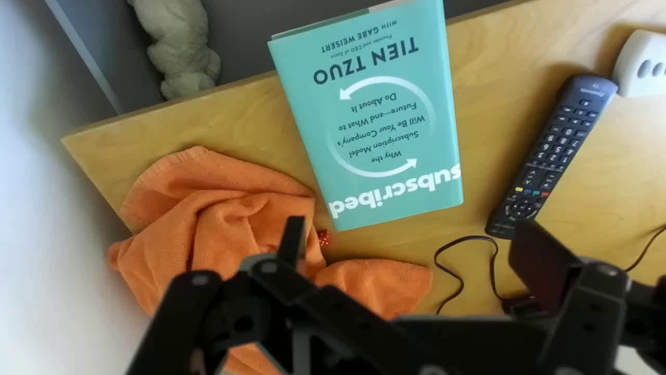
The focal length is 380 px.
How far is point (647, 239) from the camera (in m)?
0.529
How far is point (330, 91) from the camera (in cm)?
37.7
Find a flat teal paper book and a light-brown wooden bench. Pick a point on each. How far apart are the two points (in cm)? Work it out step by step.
Flat teal paper book: at (374, 117), depth ≈ 39.4 cm
Light-brown wooden bench: at (614, 177), depth ≈ 46.9 cm
Gap in the image plane ≈ 30.7 cm
Depth gap = 46.9 − 39.4 = 7.5 cm
Distance = √(gap in the image plane² + depth gap²) = √(30.7² + 7.5²) = 31.6 cm
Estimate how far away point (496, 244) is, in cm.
52.9
